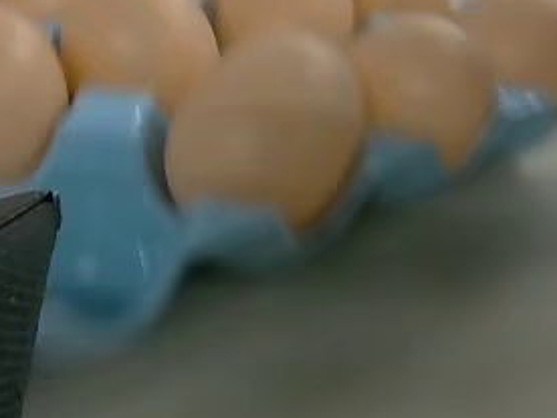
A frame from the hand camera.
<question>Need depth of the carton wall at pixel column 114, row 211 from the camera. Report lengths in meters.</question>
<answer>Looks like 0.158 m.</answer>
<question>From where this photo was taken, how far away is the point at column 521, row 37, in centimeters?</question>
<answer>Roughly 21.0 cm from the viewpoint.</answer>
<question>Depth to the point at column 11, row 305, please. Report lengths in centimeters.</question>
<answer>It's about 8.5 cm away.</answer>
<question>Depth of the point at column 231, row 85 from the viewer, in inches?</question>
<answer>The point at column 231, row 85 sits about 6.4 in away.</answer>
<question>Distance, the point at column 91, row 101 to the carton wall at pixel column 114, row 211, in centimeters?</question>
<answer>Around 2.8 cm.</answer>
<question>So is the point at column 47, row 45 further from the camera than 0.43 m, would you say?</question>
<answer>no</answer>
